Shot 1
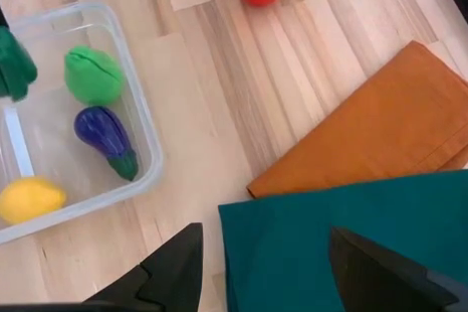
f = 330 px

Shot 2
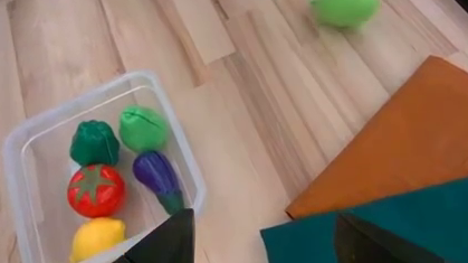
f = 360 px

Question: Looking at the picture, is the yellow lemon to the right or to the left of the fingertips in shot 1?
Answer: Left.

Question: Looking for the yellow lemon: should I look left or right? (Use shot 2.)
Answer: Left.

